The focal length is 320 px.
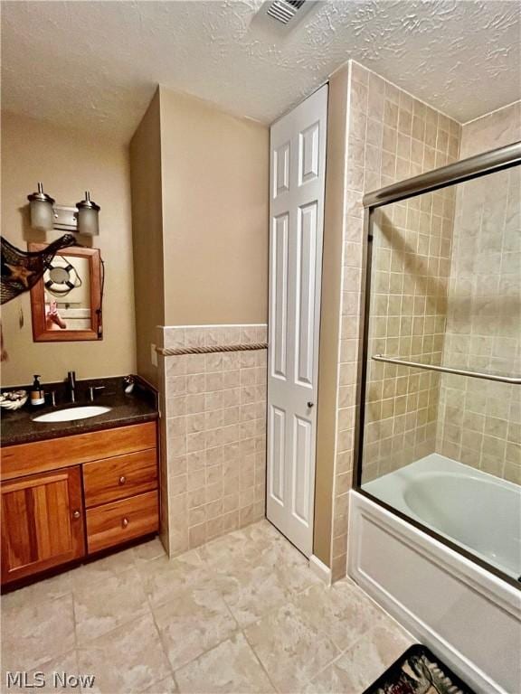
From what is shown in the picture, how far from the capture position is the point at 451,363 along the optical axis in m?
2.12

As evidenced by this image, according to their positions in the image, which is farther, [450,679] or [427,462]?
[427,462]

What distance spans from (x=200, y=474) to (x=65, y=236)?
1.65 metres

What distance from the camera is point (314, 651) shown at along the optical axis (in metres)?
1.36

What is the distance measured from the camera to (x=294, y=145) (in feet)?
5.67

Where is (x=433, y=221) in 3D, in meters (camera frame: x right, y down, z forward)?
(1.05, -0.76, 1.95)

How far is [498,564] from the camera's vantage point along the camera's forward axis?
4.05 ft

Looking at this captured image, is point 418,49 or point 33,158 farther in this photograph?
point 33,158

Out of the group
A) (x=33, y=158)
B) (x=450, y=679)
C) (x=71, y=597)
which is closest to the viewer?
(x=450, y=679)

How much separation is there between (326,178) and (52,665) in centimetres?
243

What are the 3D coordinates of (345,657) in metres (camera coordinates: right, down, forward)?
(0.35, 1.29, 1.33)

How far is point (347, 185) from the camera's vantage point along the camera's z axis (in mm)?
1490

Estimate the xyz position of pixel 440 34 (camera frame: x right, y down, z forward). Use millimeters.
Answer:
(713, -1241, 1272)

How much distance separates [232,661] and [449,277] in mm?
2348

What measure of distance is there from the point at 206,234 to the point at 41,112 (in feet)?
3.85

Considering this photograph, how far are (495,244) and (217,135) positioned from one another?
1.73m

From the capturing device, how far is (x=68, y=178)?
6.56 feet

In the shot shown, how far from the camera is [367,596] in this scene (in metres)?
1.62

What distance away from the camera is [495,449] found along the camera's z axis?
194 cm

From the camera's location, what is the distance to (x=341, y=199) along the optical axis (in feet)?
4.93

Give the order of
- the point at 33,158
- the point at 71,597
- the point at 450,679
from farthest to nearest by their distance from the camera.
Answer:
the point at 33,158 > the point at 71,597 > the point at 450,679

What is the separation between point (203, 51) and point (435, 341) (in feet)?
6.49
